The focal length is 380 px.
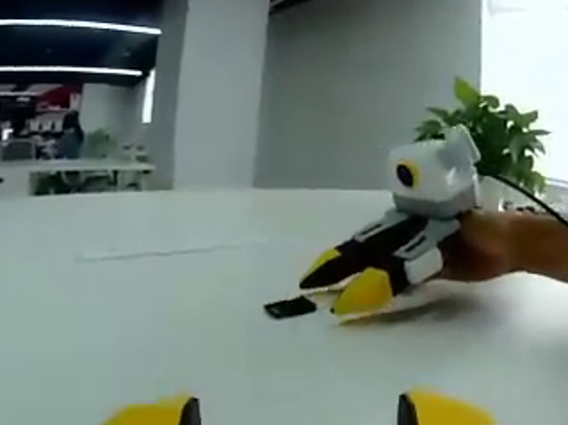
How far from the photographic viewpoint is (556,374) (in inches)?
7.80

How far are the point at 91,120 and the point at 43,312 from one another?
221.64 inches

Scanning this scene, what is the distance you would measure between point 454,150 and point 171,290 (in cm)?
28.3

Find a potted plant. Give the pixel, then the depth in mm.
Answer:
[495, 134], 794 mm

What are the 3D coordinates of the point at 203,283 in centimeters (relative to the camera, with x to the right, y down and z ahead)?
(-7.6, 6.7, 34.8)

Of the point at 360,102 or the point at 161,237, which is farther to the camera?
the point at 360,102

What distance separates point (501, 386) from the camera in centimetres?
19.3

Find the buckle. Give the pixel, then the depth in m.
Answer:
(291, 308), 0.307 m

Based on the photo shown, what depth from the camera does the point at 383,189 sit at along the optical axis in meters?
2.75

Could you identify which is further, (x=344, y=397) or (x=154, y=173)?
(x=154, y=173)

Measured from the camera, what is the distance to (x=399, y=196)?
1.149ft

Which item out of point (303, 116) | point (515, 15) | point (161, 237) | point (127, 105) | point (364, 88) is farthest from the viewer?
point (127, 105)

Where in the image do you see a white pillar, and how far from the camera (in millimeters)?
(210, 63), 2562 millimeters

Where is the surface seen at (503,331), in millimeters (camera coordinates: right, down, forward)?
(187, 101, 271)

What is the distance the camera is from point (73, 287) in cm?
30.4

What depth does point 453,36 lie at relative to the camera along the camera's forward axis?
2.21 metres

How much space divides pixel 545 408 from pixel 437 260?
0.522ft

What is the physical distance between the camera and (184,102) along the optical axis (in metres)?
2.53

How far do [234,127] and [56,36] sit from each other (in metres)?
3.63

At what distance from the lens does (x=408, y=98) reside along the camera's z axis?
99.74 inches
